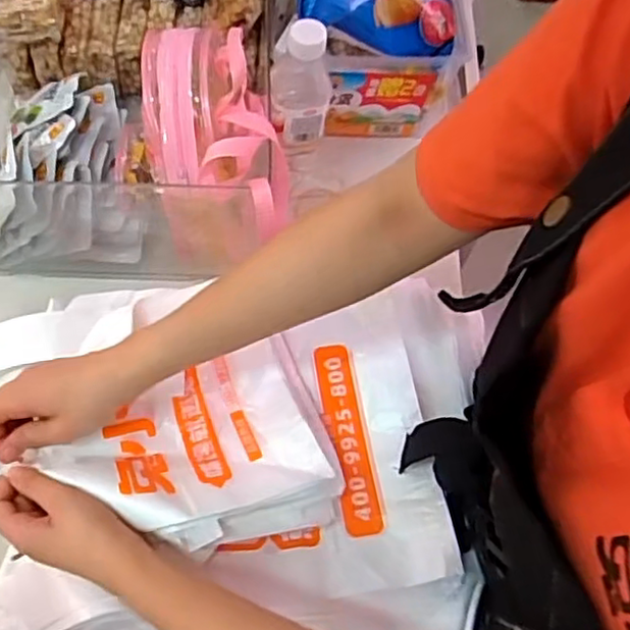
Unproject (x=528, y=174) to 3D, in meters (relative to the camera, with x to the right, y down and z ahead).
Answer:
(0.098, -0.066, 0.338)

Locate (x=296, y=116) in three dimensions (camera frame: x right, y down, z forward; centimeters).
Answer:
(-2.0, -17.9, 62.1)

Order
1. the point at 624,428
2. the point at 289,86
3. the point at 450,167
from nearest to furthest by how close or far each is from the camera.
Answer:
the point at 624,428, the point at 450,167, the point at 289,86

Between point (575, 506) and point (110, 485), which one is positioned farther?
point (110, 485)

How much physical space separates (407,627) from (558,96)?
383mm

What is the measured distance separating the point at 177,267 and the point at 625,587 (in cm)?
48.1

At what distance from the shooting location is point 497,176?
342 mm

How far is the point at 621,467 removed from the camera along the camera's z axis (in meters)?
0.257

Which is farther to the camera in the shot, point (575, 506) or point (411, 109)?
point (411, 109)

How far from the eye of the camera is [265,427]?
0.510 meters

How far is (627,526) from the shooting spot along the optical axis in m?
0.246

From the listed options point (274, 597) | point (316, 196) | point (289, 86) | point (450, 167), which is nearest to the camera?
point (450, 167)

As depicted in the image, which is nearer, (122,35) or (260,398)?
(260,398)

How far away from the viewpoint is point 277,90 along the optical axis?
0.638 metres

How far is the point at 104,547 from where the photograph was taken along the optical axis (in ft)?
1.367

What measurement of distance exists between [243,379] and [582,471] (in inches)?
11.63

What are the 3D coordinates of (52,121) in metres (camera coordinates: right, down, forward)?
(-0.245, -0.180, 0.610)

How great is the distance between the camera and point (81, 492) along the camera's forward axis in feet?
1.449

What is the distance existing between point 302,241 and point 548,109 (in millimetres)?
165

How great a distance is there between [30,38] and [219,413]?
1.376 ft

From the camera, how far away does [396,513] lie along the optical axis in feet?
1.720

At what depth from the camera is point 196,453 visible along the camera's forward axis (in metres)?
0.500

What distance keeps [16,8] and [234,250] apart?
0.316 m
